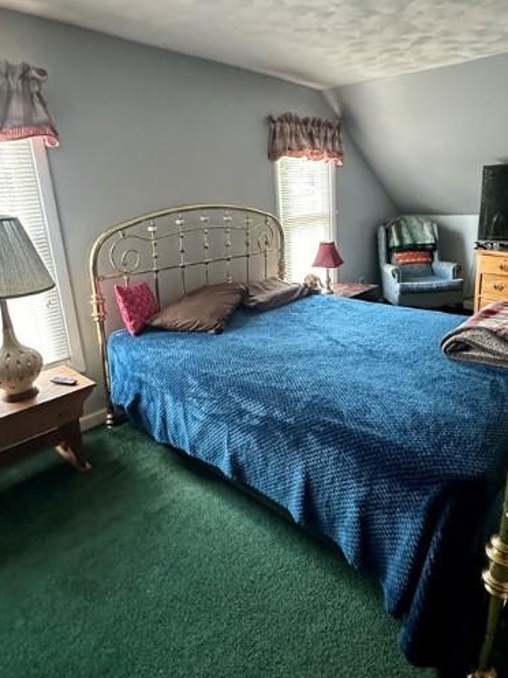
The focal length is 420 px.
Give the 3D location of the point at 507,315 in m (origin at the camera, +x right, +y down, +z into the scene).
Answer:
(1.24, -0.12, 1.96)

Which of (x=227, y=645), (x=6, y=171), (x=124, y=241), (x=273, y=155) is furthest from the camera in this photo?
(x=273, y=155)

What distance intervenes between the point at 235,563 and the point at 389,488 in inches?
32.2

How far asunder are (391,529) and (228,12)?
8.49ft

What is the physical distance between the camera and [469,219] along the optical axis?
4.46 m

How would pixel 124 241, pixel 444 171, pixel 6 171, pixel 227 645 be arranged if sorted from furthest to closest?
pixel 444 171 → pixel 124 241 → pixel 6 171 → pixel 227 645

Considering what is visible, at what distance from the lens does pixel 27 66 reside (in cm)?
215

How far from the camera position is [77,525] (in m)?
2.07

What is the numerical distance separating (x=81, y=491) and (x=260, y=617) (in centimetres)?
116

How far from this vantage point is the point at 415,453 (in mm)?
1293

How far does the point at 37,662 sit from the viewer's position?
152cm

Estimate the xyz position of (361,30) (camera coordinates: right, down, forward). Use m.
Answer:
(0.67, -1.93, 2.43)

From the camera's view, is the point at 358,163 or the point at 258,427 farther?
the point at 358,163

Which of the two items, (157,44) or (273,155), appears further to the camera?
(273,155)

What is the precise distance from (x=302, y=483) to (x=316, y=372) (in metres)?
0.49

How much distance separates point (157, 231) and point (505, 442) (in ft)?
7.96

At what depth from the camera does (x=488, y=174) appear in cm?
366

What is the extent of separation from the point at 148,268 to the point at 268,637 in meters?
2.20

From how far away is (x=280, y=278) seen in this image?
3.58m

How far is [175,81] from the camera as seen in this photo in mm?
2790

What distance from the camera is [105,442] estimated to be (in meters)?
2.70

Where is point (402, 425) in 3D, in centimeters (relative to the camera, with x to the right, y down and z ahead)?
(50, 28, 140)

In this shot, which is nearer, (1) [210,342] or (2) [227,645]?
(2) [227,645]
